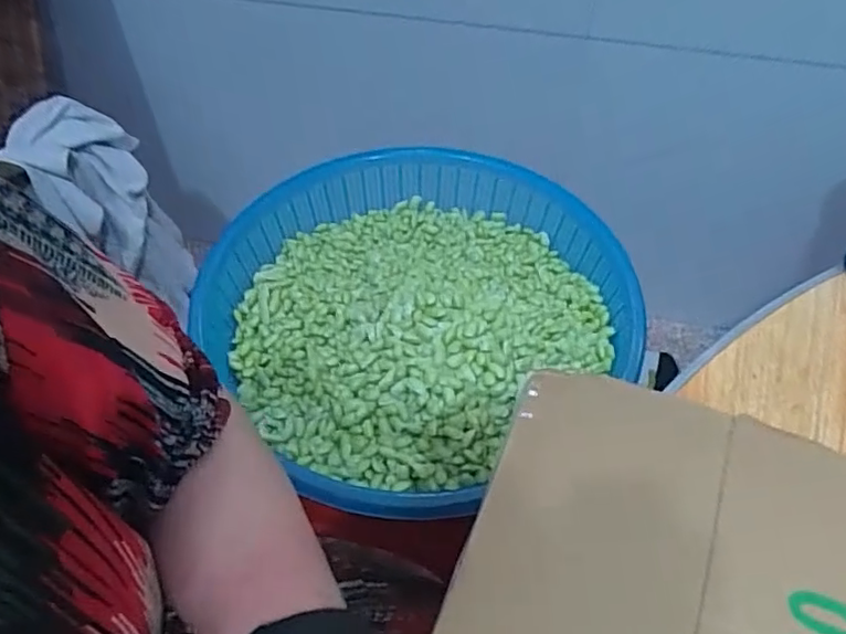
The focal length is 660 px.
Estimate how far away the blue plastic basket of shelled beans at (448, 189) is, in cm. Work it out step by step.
Opposite edges: (189, 332), (646, 332)
Physical size ≈ 44.1 cm
Size in pixels = 646 − 189 = 457 px
Distance from the camera = focal length × physical size / size in pixels = 660 × 44.1 / 457 = 63.7 cm
